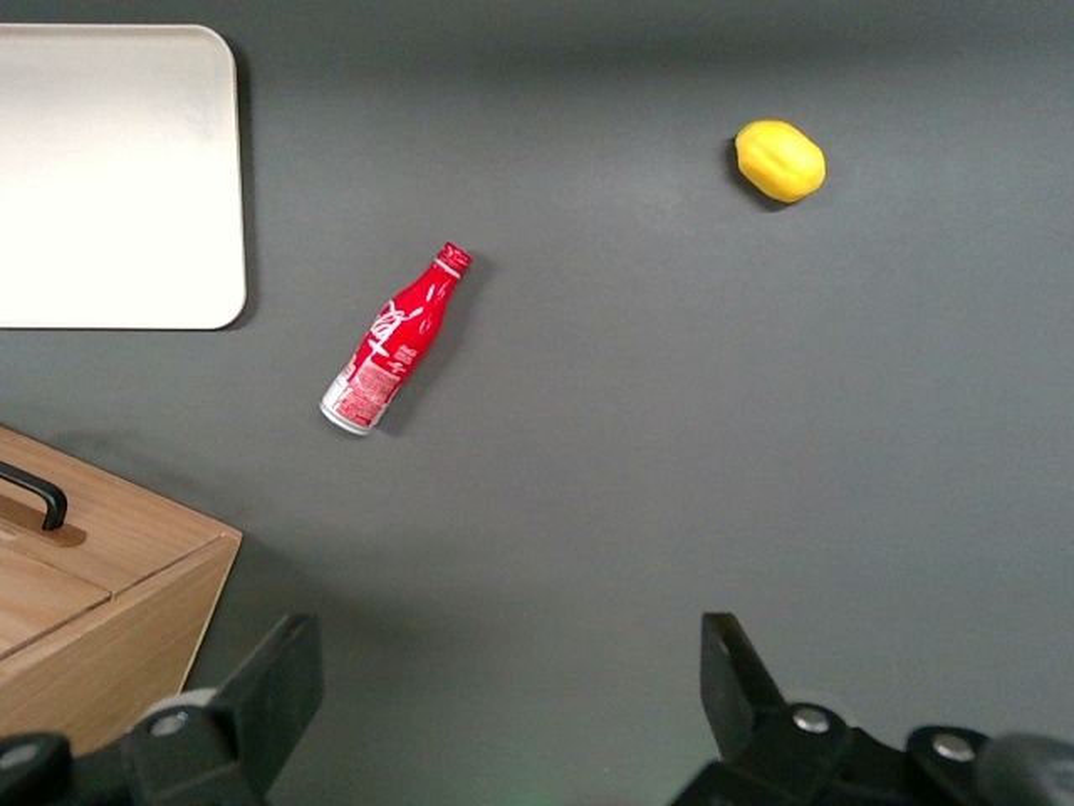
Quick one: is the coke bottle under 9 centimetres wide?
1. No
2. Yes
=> 2.
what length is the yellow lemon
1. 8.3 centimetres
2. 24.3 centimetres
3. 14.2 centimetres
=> 1.
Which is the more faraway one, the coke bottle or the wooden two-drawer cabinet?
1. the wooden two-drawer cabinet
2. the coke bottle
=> 2.
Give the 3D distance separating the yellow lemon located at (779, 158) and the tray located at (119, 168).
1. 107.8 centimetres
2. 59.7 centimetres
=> 2.
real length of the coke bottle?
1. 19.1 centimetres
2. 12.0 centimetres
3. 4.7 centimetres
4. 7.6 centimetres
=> 1.
